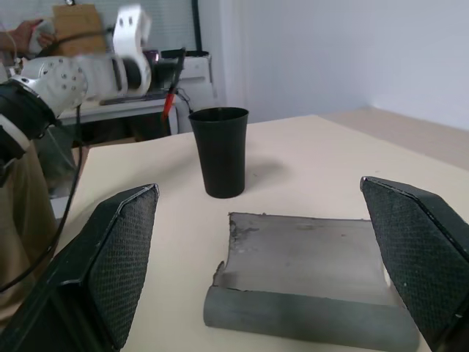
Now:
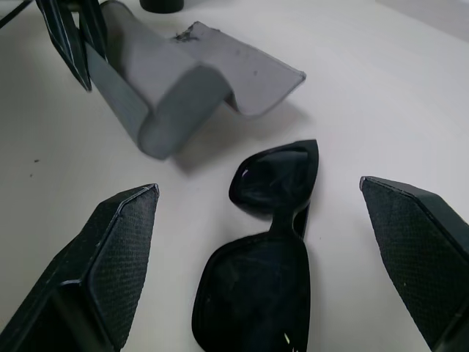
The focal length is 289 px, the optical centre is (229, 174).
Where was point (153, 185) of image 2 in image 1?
on the gripper
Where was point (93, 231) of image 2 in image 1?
on the gripper
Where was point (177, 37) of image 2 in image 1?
[242, 237]
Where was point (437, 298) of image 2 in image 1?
on the gripper
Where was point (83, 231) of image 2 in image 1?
on the gripper
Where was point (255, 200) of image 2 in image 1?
out of view
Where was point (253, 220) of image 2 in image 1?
out of view
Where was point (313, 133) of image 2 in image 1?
out of view
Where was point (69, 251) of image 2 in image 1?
on the gripper
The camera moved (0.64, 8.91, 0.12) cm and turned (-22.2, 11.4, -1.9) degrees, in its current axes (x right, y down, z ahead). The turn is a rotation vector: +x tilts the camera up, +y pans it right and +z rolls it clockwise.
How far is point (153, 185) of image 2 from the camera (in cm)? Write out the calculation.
In image 1: it moves with the camera, so can't triangulate
Depth by eye ~ 9.8 cm
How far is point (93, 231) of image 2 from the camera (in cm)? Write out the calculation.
In image 1: it moves with the camera, so can't triangulate
Depth by eye ~ 6.5 cm
